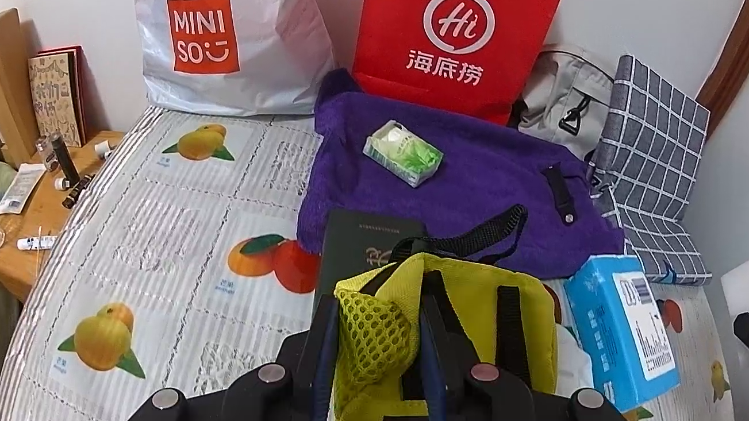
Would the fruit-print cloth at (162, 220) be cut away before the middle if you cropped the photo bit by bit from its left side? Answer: yes
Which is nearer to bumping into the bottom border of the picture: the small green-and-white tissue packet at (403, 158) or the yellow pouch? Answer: the yellow pouch
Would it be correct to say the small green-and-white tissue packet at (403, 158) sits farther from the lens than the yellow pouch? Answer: yes
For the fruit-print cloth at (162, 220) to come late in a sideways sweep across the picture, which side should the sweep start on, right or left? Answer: right
